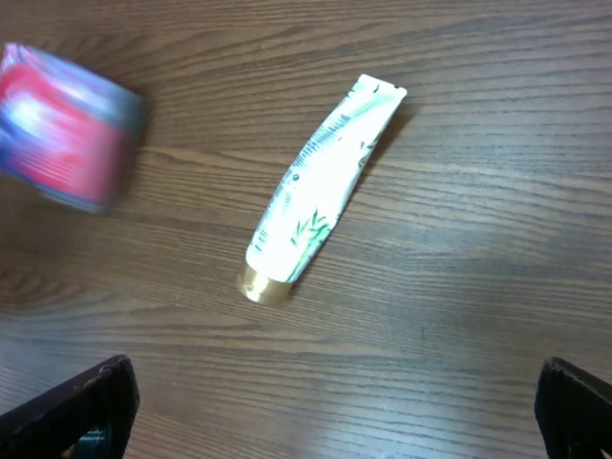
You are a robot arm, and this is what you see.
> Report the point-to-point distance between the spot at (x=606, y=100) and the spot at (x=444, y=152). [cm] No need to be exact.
12 cm.
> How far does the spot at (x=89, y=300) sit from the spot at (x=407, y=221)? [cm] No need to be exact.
37 cm.
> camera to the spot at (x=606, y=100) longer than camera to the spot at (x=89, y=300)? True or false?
False.
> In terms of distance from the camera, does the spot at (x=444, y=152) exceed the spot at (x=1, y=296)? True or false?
False.
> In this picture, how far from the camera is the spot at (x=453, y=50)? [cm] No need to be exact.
33 cm.
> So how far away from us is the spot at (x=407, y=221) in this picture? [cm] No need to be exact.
35 cm.
